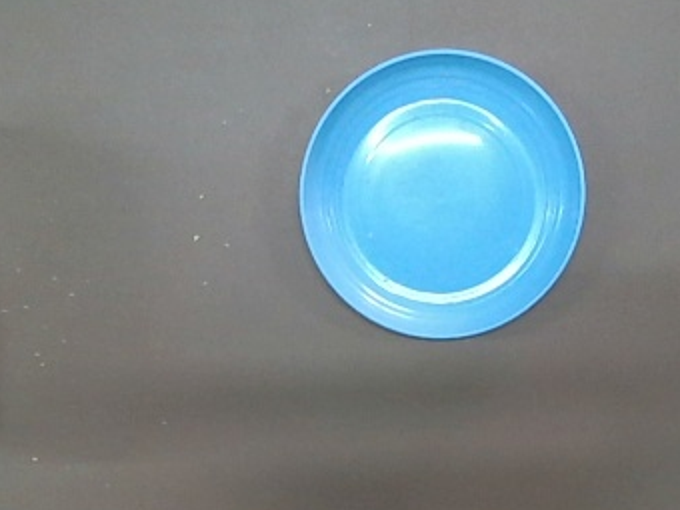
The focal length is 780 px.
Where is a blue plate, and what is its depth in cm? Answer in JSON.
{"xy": [441, 177], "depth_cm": 55.6}
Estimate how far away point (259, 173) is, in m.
0.563
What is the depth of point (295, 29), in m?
0.546
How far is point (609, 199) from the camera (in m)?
0.567
